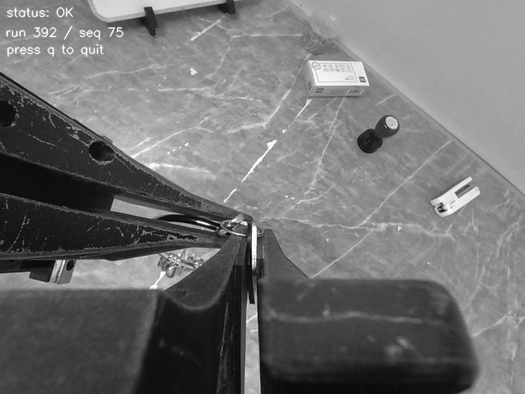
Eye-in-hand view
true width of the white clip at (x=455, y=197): 3.8 cm
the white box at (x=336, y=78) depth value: 57.3 cm
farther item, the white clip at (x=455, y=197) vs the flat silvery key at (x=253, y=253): the white clip
